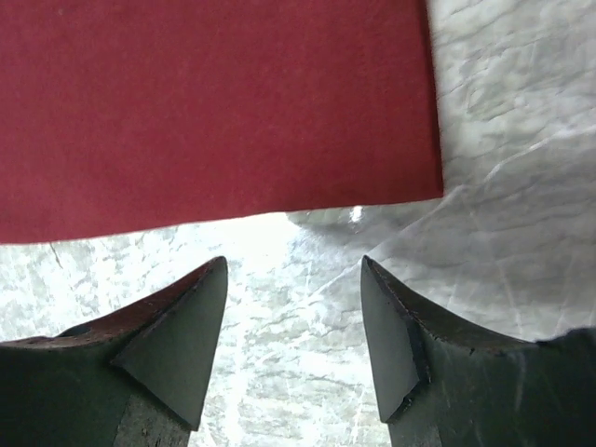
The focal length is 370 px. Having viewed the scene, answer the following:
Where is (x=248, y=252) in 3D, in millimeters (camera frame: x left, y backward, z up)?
(29, -187, -16)

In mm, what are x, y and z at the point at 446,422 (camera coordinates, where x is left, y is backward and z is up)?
(-24, -63, -35)

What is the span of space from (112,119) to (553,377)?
204 millimetres

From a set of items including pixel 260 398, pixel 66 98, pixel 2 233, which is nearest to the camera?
pixel 66 98

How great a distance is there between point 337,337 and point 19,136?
0.708 feet

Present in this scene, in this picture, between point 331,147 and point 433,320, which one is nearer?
point 433,320

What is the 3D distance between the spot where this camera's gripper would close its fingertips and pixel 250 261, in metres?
0.045

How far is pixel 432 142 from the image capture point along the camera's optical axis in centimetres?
13.7

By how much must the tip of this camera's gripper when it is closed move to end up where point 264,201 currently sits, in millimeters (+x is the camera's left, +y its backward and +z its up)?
(14, -22, 28)

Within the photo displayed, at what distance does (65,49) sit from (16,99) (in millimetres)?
52

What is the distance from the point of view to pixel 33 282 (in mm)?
268

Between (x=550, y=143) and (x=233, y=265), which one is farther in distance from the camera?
(x=233, y=265)

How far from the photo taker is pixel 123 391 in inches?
2.65

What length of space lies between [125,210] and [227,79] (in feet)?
0.329

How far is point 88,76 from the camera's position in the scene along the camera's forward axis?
0.595ft

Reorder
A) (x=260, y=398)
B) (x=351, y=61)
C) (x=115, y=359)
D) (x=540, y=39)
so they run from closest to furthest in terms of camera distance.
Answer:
(x=115, y=359) → (x=540, y=39) → (x=351, y=61) → (x=260, y=398)

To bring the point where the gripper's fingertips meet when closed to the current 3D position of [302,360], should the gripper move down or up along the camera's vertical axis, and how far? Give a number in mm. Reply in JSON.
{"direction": "down", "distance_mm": 58}

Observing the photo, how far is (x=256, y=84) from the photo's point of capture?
0.497 ft

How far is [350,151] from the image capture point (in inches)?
5.83

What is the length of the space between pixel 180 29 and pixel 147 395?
0.144 m

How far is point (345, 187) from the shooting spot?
0.155 metres

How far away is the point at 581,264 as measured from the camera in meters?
0.133

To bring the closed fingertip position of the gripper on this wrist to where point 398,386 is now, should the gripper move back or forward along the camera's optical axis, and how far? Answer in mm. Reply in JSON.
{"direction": "back", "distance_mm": 62}

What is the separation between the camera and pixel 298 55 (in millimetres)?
141

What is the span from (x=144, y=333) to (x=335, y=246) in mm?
103

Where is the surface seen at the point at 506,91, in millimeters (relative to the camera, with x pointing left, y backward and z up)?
(-68, -123, 44)

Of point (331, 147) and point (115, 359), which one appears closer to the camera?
point (115, 359)
